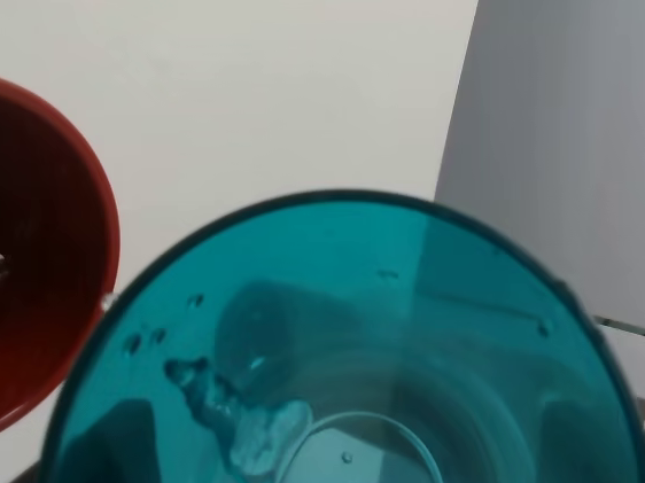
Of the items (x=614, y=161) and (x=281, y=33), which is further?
(x=614, y=161)

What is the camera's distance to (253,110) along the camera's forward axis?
33.0 centimetres

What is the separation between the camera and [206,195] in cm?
31.8

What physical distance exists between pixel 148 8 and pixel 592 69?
395 mm

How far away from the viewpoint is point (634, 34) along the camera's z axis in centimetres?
53.4

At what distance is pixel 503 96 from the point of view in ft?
1.937

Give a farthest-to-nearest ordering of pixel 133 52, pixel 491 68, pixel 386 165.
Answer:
pixel 491 68, pixel 386 165, pixel 133 52

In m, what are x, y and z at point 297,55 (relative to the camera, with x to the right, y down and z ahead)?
(-0.012, -0.092, 0.346)

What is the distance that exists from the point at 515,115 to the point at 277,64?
310mm

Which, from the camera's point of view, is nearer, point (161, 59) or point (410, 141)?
point (161, 59)

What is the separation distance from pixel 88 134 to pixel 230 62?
77mm

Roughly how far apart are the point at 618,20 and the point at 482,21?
10.9 cm

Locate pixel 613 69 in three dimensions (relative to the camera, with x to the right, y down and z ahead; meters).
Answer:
(0.225, -0.133, 0.543)

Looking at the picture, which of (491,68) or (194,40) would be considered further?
(491,68)

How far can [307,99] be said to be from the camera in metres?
0.359

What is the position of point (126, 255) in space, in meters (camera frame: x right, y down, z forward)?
(-0.081, 0.006, 0.293)

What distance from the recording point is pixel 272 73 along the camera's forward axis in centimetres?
33.5

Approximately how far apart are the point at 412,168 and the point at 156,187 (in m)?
0.206

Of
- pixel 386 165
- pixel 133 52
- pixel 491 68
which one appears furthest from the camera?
pixel 491 68

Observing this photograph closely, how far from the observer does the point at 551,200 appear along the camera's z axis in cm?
58.0

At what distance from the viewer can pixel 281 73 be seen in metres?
0.340

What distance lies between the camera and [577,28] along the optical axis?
0.557 meters

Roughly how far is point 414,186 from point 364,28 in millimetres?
120
